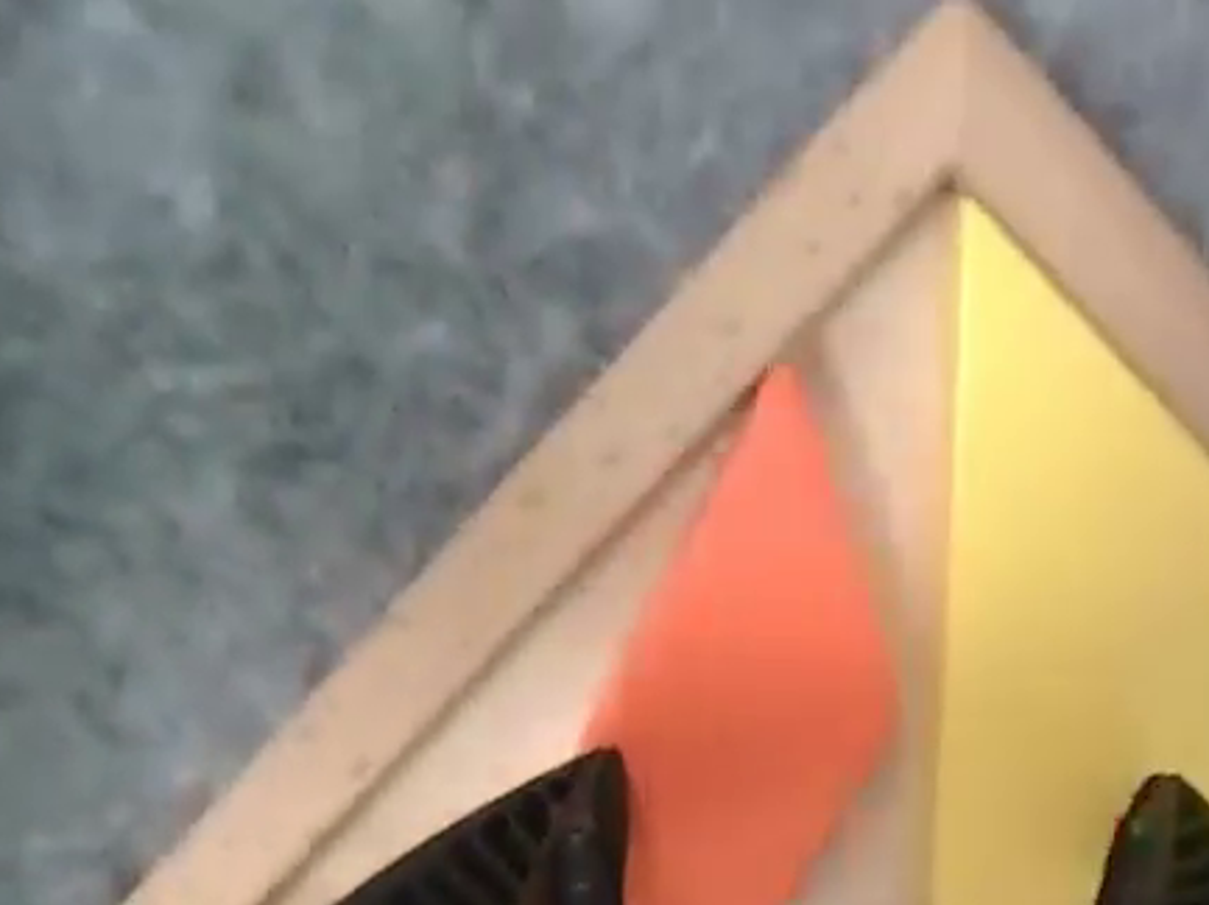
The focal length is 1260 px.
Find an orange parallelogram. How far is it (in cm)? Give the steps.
Position in the image: (738, 699)
Edge pixels: (621, 665), (857, 786)
Size in pixels = √((857 − 621)² + (786 − 665)²) = 265 px
Real size ≈ 2.7 cm
Distance = focal length × real size / size in pixels = 1260 × 2.7 / 265 = 12.8 cm
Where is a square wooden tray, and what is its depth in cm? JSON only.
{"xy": [696, 339], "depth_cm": 11.3}
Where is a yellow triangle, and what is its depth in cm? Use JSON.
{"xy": [1143, 587], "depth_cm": 11.9}
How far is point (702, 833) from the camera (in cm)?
13.0
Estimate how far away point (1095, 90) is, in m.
0.11
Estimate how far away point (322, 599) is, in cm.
13.1
